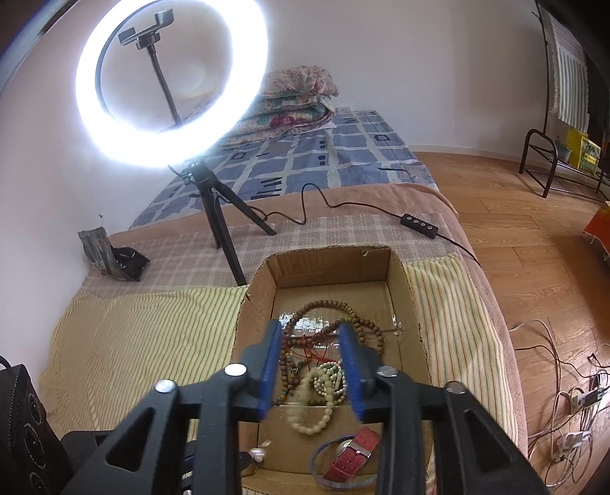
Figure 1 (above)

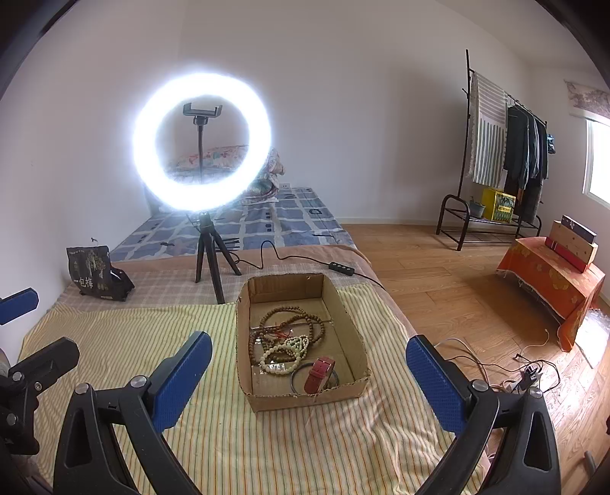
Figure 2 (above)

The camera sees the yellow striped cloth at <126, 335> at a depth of 36.5 cm.
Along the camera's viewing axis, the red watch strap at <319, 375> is 27.3 cm out.
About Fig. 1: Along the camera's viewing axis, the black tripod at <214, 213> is 31.4 cm out.
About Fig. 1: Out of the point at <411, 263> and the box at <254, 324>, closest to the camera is the box at <254, 324>.
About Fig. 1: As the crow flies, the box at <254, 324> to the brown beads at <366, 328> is 12.9 cm.
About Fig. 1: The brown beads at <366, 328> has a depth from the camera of 26.0 cm.
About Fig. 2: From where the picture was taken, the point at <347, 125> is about 150.8 cm away.
